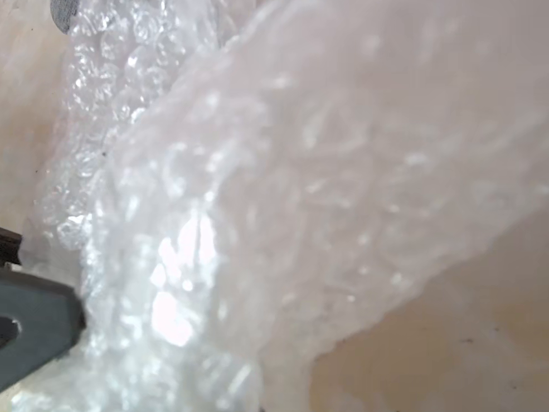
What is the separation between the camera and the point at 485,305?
13.1cm

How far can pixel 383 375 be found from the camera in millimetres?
138

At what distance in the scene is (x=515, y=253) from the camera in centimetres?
13.1

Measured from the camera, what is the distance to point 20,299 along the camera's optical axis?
0.288 feet

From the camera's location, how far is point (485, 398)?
4.97 inches

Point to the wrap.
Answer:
(192, 211)

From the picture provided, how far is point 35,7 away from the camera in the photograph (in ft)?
1.169

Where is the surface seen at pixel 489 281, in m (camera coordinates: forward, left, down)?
(0.132, -0.061, 0.022)

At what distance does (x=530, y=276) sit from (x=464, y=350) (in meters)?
0.027

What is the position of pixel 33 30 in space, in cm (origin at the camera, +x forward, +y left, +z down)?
(34.5, 24.8, -17.1)

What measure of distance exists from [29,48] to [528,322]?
423 mm

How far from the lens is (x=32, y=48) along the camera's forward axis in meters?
0.335

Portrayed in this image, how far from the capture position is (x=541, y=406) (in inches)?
4.77
